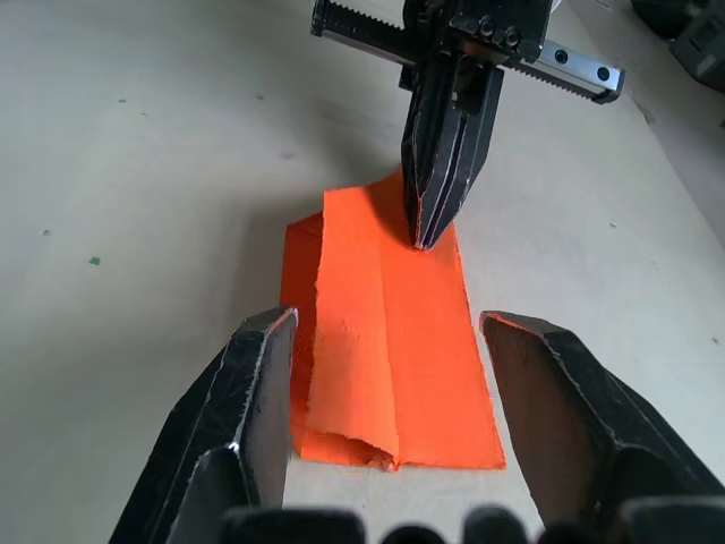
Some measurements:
Between the surface at (x=437, y=320) and the surface at (x=133, y=254), the one more in the foreground is the surface at (x=133, y=254).
As for the surface at (x=707, y=241) and the surface at (x=352, y=298), the farther away is the surface at (x=707, y=241).
The 3D distance between the surface at (x=417, y=42) and the surface at (x=707, y=241) comes to 23 centimeters.
In this image, the depth of the surface at (x=417, y=42) is roughly 18 centimeters.
The surface at (x=408, y=372) lies at roughly 14 centimeters from the camera.
